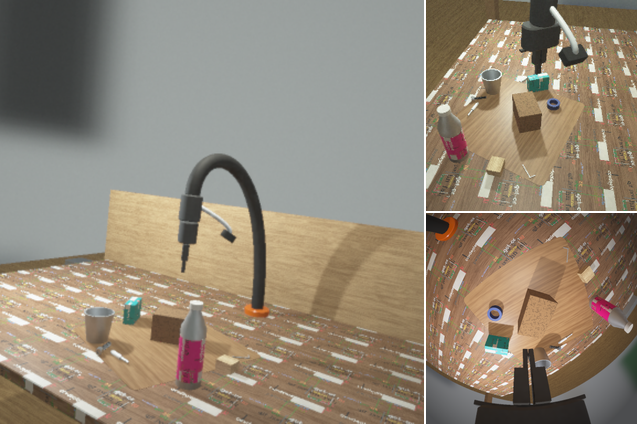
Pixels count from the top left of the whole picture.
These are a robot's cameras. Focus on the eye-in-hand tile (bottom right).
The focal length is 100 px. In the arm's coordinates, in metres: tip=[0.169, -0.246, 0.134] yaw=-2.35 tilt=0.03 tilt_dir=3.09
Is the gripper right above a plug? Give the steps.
Plug: pixel (564, 338)
Spot straight below the gripper: (524, 317)
Gap right in the image ~ 0.173 m
Gap up in the image ~ -0.141 m
Image right, in the arm's axes = (cos(yaw), sin(yaw)) = (cos(-2.35), sin(-2.35)) = (-0.703, -0.711)
Image up, in the arm's axes = (-sin(yaw), cos(yaw)) = (0.711, -0.703)
Move = gap right * image right + gap up * image up = 0.173 * (-0.703, -0.711) + (-0.141) * (0.711, -0.703) = (-0.222, -0.024) m
New position = tip + move = (0.169, -0.246) + (-0.222, -0.024) = (-0.053, -0.270) m
Length of the move = sqrt((-0.222)**2 + (-0.024)**2) = 0.223 m
Lined up (within 0.02 m)? 0.223 >= 0.02, so no
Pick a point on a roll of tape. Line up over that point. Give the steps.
Roll of tape: pixel (493, 317)
Spot straight below the gripper: (524, 317)
Gap right in the image ~ -0.099 m
Gap up in the image ~ -0.033 m
Image right, in the arm's axes = (cos(yaw), sin(yaw)) = (cos(-2.35), sin(-2.35)) = (-0.703, -0.711)
Image up, in the arm's axes = (-sin(yaw), cos(yaw)) = (0.711, -0.703)
Move = gap right * image right + gap up * image up = -0.099 * (-0.703, -0.711) + (-0.033) * (0.711, -0.703) = (0.046, 0.094) m
New position = tip + move = (0.169, -0.246) + (0.046, 0.094) = (0.215, -0.152) m
Length of the move = sqrt(0.046**2 + 0.094**2) = 0.105 m
Lined up before moving (within 0.02 m)? 0.105 >= 0.02, so no
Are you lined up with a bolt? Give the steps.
Bolt: pixel (555, 347)
Spot straight below the gripper: (524, 317)
Gap right in the image ~ 0.139 m
Gap up in the image ~ -0.182 m
Image right, in the arm's axes = (cos(yaw), sin(yaw)) = (cos(-2.35), sin(-2.35)) = (-0.703, -0.711)
Image up, in the arm's axes = (-sin(yaw), cos(yaw)) = (0.711, -0.703)
Move = gap right * image right + gap up * image up = 0.139 * (-0.703, -0.711) + (-0.182) * (0.711, -0.703) = (-0.227, 0.029) m
New position = tip + move = (0.169, -0.246) + (-0.227, 0.029) = (-0.058, -0.217) m
Length of the move = sqrt((-0.227)**2 + 0.029**2) = 0.229 m
Lined up (within 0.02 m)? 0.229 >= 0.02, so no
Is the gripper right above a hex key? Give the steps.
Hex key: pixel (567, 250)
Spot straight below the gripper: (524, 317)
Gap right in the image ~ 0.132 m
Gap up in the image ~ 0.184 m
Image right, in the arm's axes = (cos(yaw), sin(yaw)) = (cos(-2.35), sin(-2.35)) = (-0.703, -0.711)
Image up, in the arm's axes = (-sin(yaw), cos(yaw)) = (0.711, -0.703)
Move = gap right * image right + gap up * image up = 0.132 * (-0.703, -0.711) + 0.184 * (0.711, -0.703) = (0.038, -0.223) m
New position = tip + move = (0.169, -0.246) + (0.038, -0.223) = (0.207, -0.469) m
Length of the move = sqrt(0.038**2 + (-0.223)**2) = 0.226 m
Lined up (within 0.02 m)? 0.226 >= 0.02, so no
